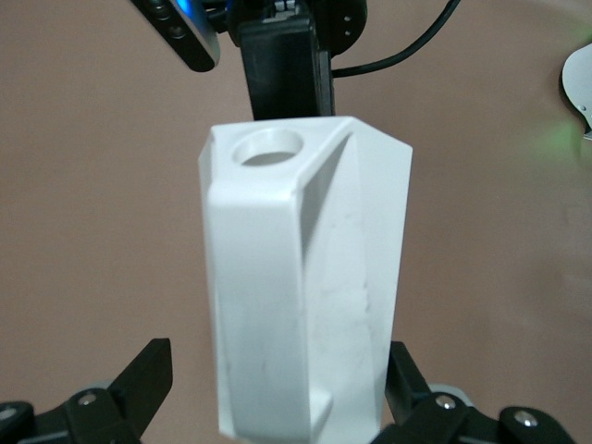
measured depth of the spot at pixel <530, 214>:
0.566 m
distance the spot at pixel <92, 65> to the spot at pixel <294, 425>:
0.615 m
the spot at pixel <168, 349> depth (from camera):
0.151 m
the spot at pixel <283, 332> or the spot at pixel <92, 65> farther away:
the spot at pixel <92, 65>
